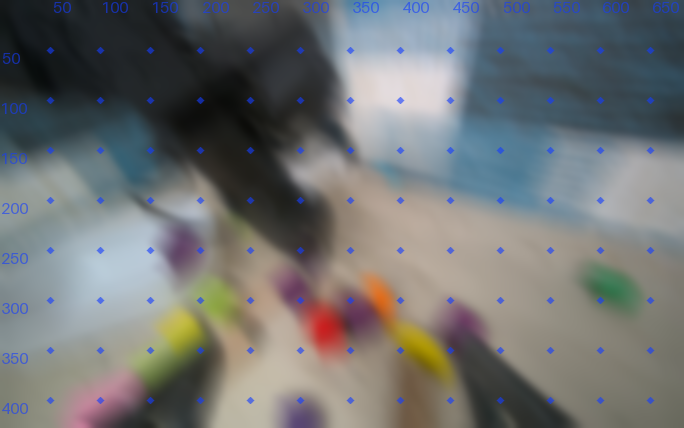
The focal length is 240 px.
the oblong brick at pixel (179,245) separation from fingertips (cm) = 34.9
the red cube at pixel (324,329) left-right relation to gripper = left
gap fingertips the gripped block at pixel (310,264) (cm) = 23.3
